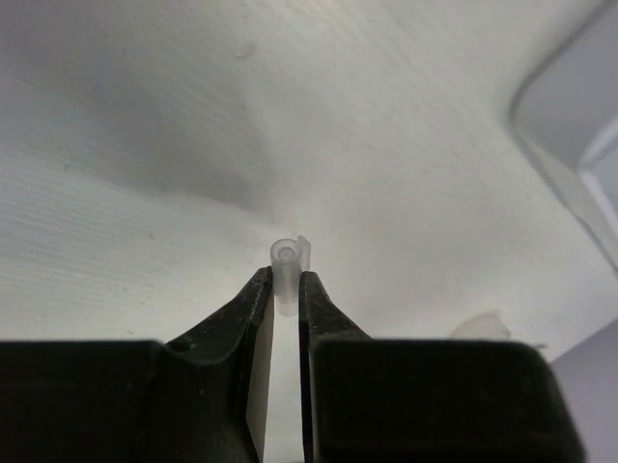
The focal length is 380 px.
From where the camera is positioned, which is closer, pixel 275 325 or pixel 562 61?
pixel 562 61

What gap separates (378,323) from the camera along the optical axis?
27.0 centimetres

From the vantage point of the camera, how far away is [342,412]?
32mm

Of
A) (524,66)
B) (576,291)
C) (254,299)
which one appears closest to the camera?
(254,299)

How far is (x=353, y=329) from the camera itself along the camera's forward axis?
0.286ft

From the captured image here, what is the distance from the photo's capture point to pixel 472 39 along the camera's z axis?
139mm

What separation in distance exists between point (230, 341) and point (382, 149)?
0.374 feet

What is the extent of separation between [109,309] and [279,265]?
3.76 inches

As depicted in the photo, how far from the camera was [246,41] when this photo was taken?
0.381ft

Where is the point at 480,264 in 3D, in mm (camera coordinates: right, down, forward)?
(122, 20, 259)

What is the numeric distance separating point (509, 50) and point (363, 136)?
0.215 ft

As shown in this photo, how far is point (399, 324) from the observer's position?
28.2 cm

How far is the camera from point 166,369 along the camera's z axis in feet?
0.14

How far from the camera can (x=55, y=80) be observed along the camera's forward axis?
107mm

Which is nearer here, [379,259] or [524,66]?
[524,66]

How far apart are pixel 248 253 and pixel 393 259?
89 millimetres

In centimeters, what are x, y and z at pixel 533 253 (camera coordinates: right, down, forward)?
(16.7, 1.3, 27.2)

